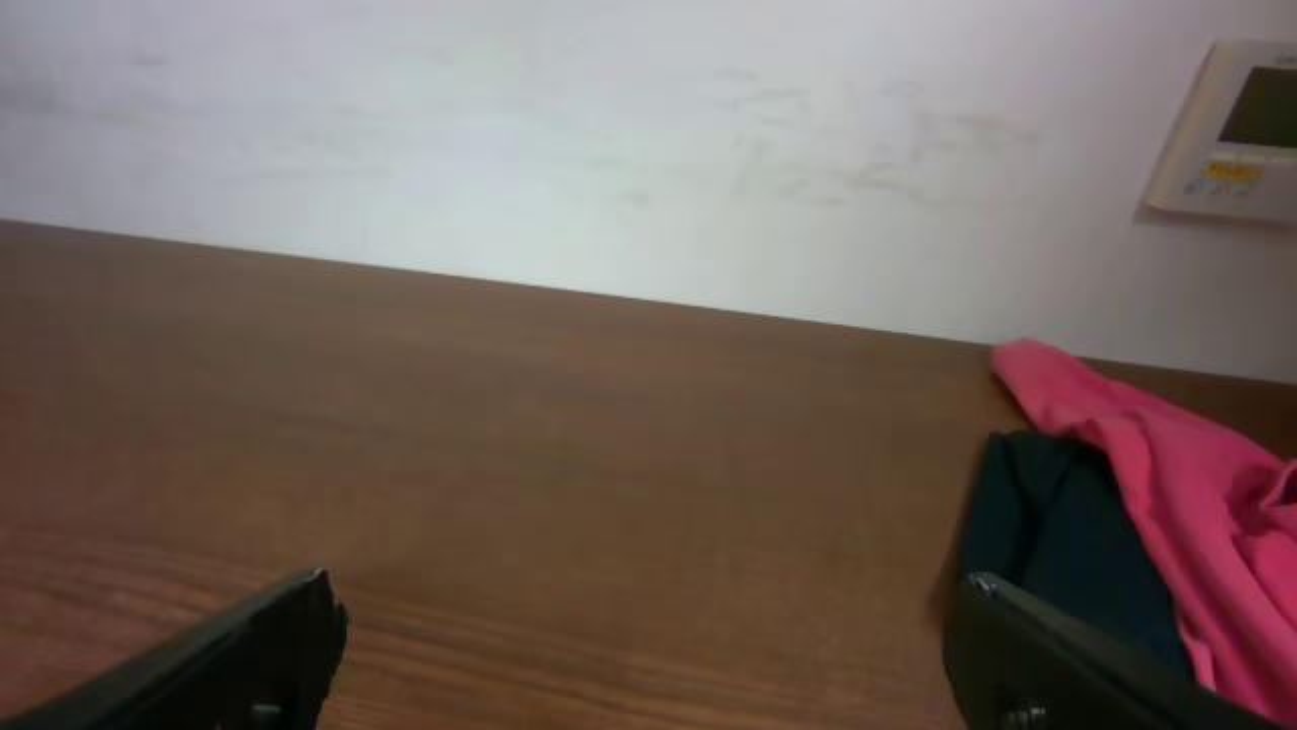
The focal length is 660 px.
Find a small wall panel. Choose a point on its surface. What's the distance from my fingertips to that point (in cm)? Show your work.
Where the fingertips would meet: pixel (641, 605), depth ≈ 9.5 cm
Small wall panel: pixel (1237, 132), depth ≈ 51.9 cm
Forward = object depth − fingertip depth = 51.9 − 9.5 = 42.4 cm
Right of the fingertips ≈ 47.3 cm
Down from the fingertips ≈ -21.8 cm
Total distance = √(forward² + right² + down²) = √(42.4² + 47.3² + (-21.8)²) = 67.2 cm
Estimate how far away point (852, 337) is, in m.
0.611
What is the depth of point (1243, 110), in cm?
51.1
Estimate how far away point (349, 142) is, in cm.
60.9
